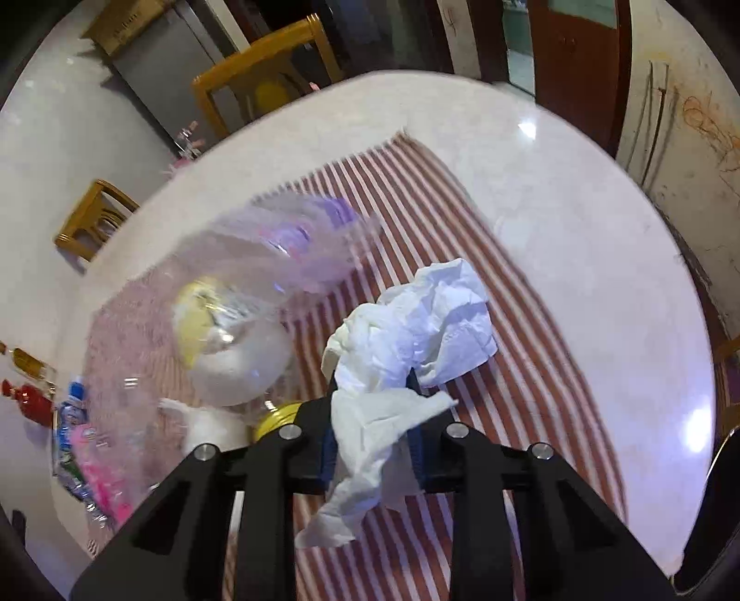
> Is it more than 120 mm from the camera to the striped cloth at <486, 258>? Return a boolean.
true
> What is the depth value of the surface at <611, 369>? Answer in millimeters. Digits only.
108
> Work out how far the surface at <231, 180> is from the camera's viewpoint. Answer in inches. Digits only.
13.5
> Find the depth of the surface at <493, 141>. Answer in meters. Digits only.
0.221
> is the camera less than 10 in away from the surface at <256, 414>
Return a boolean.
true
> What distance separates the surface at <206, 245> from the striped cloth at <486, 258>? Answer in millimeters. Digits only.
176
